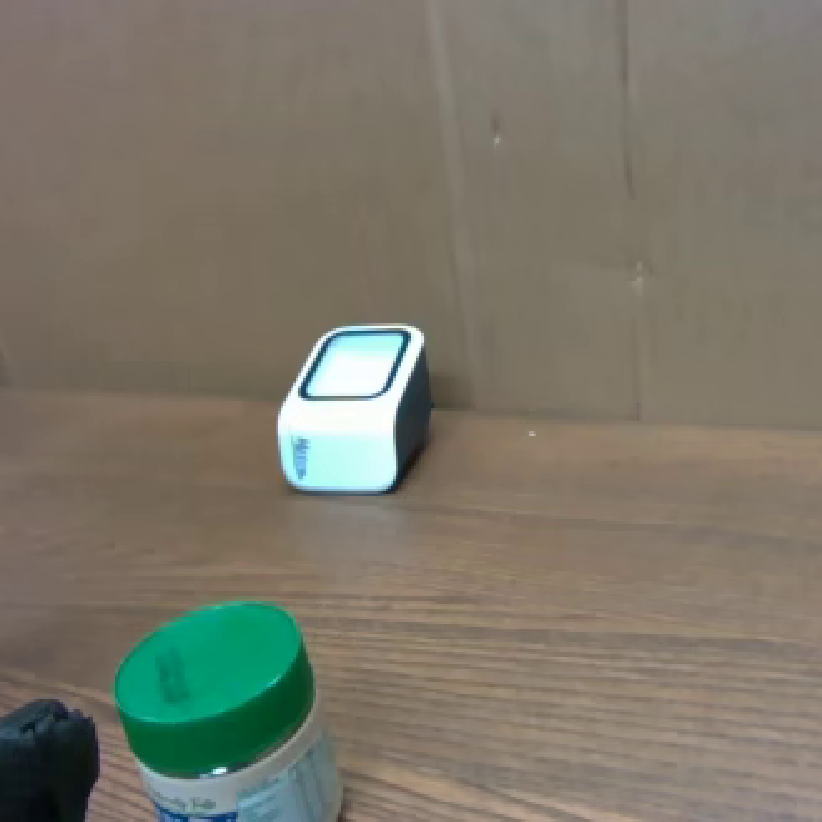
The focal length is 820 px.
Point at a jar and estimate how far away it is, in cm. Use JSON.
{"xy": [219, 700], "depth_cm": 26.5}
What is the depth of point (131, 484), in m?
0.64
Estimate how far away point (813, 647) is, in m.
0.38
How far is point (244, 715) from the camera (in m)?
0.26
